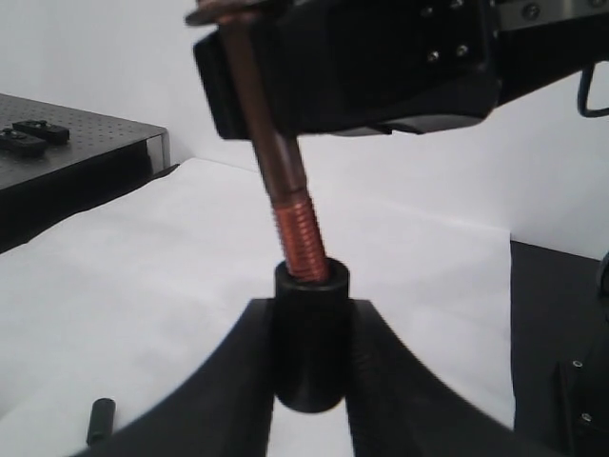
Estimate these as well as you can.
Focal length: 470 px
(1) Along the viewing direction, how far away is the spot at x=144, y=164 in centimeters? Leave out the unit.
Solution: 86.0
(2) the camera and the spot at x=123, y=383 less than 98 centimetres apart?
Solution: yes
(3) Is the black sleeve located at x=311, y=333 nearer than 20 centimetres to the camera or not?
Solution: yes
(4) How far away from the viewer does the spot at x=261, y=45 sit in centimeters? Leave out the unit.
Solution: 9.8
